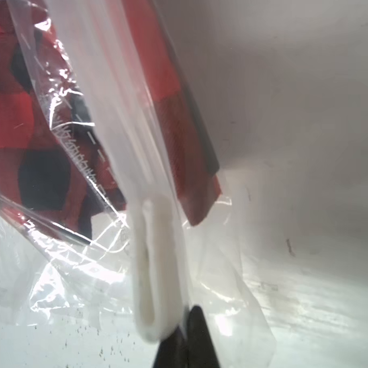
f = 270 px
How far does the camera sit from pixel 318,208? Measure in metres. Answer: Approx. 0.130 metres.
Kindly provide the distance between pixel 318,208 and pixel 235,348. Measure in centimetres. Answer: Approx. 8.5 centimetres.
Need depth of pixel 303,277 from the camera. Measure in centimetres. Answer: Approx. 13.7 centimetres.
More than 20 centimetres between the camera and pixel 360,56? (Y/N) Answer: N.
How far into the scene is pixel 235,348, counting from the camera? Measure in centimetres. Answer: Approx. 15.5 centimetres.
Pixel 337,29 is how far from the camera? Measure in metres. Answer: Approx. 0.116 metres.
